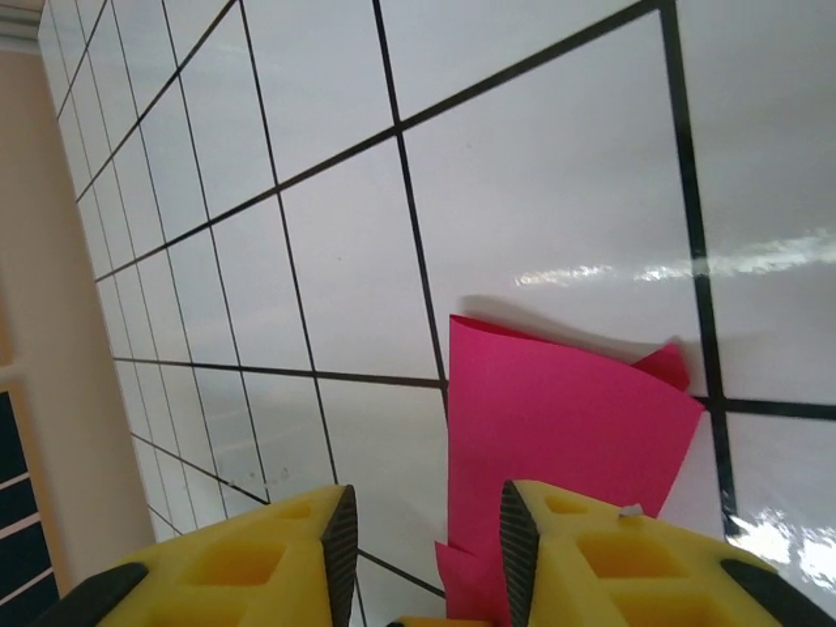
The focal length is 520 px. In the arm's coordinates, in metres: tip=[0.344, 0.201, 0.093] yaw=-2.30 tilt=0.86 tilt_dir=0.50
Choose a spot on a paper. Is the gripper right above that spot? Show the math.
Paper: at (572, 418)
Spot straight below the gripper: (634, 398)
Offset right in the picture ≈ -0.020 m
Offset up in the picture ≈ -0.012 m
Picture right, in the arm's axes = (cos(yaw), sin(yaw)) = (cos(-2.30), sin(-2.30)) = (-0.666, -0.746)
Picture up, in the arm's axes = (-sin(yaw), cos(yaw)) = (0.746, -0.666)
Move = offset right × picture right + offset up × picture up = -0.020 × (-0.666, -0.746) + (-0.012) × (0.746, -0.666) = (0.004, 0.023) m
Goal = tip + move = (0.344, 0.201) + (0.004, 0.023) = (0.348, 0.224) m
Distance to move = √(0.004² + 0.023²) = 0.023 m
Lined up (within 0.02 m)? 0.023 ≥ 0.02, so no
